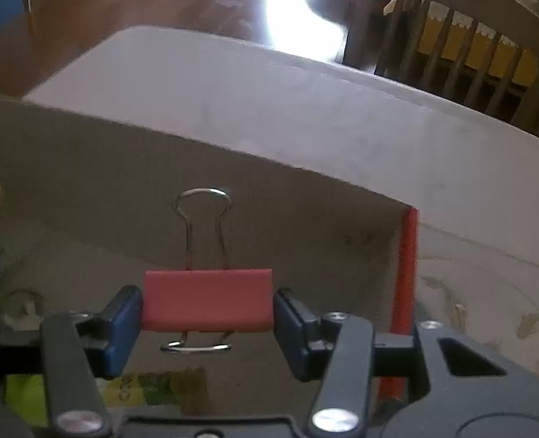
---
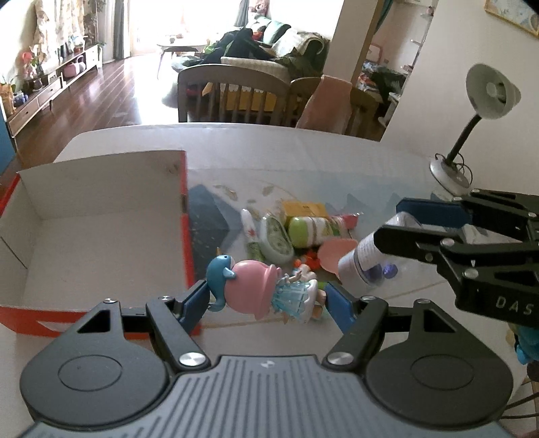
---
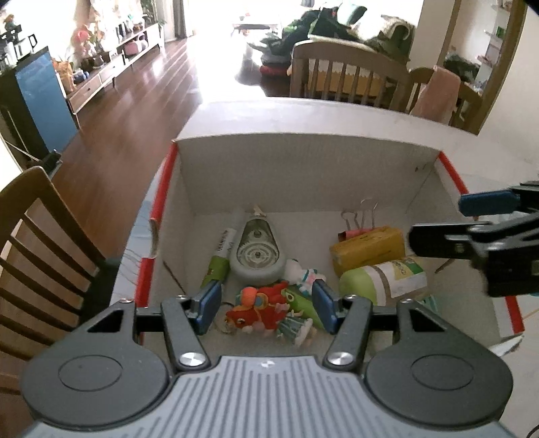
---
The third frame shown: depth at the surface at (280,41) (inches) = 70
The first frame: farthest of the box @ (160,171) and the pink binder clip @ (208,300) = box
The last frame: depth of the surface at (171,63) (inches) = 100
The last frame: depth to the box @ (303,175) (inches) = 10
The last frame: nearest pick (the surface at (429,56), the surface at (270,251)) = surface at (270,251)
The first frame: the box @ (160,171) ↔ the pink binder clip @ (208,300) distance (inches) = 4
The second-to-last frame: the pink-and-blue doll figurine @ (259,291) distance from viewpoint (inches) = 6
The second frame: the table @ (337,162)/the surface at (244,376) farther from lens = table @ (337,162)
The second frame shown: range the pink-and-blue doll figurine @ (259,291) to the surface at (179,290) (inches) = 7
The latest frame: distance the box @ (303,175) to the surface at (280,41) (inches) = 85
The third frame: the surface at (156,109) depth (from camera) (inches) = 73
